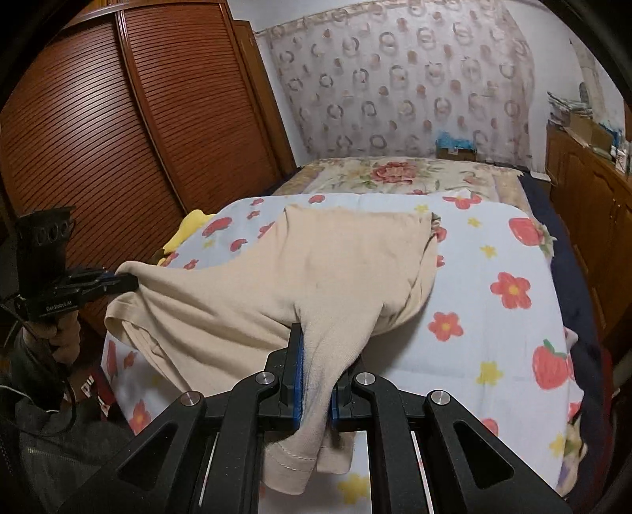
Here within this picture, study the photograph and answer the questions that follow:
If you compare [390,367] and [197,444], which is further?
[390,367]

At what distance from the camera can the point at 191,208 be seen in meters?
0.98

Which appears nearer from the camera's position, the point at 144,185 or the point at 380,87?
the point at 144,185

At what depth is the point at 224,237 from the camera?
0.46 meters

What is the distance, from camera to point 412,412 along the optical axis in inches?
2.71

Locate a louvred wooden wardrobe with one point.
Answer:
[118,118]

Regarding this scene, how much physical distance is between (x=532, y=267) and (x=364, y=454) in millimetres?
274

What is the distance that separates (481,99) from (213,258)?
2.04m

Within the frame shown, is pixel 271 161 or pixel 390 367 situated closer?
pixel 390 367

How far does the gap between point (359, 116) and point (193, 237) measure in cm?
190.9

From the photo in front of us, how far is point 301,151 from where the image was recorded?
7.530ft

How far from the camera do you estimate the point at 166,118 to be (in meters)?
0.74

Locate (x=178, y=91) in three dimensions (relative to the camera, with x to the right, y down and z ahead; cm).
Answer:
(-59.3, -77.4, 73.9)

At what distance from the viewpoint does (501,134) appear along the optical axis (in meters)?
1.29

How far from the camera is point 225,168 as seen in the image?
1106 mm

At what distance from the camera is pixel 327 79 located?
5.456 feet

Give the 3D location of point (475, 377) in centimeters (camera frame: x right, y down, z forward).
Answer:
(12.8, 8.4, 16.0)
